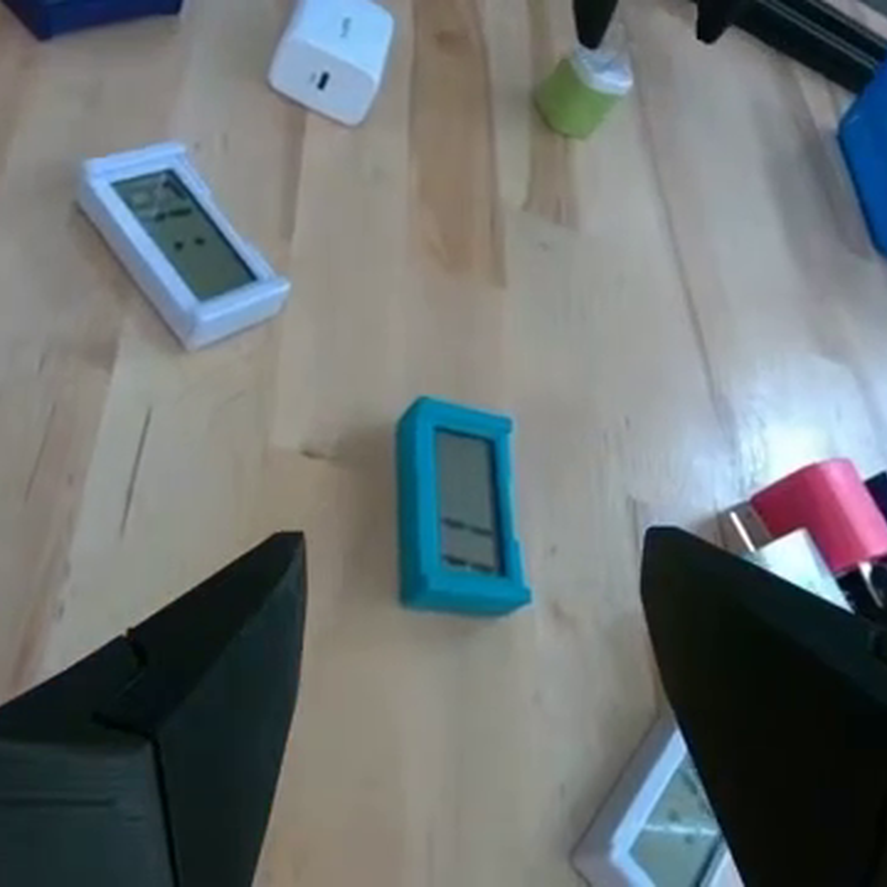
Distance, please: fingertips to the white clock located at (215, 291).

15.7 cm

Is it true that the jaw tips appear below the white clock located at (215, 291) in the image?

yes

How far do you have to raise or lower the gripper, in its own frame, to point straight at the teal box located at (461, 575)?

down by 6.1 cm

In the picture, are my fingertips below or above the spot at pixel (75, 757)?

above

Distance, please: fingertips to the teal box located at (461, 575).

12.0 cm

